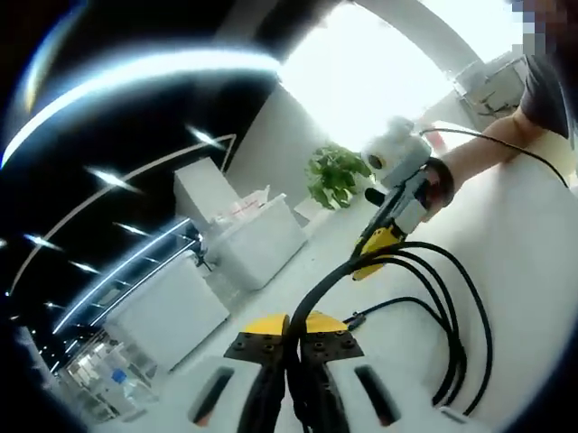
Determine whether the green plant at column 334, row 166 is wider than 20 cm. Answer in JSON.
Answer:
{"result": true}
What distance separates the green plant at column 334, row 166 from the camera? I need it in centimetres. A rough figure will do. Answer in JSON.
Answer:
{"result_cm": 87}
